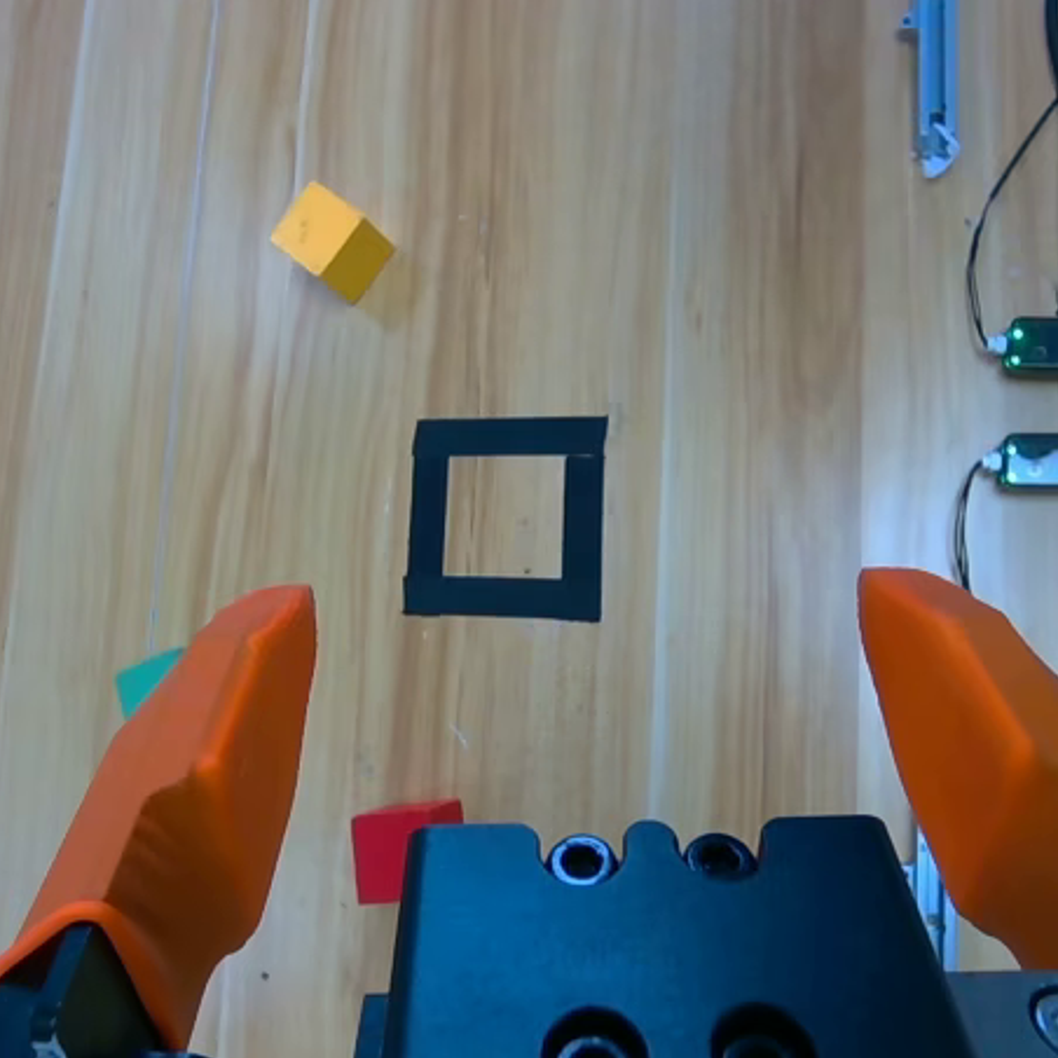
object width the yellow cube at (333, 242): 3.8 centimeters.
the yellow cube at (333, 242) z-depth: 46.8 centimeters.
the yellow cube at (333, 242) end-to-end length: 5.4 centimeters.
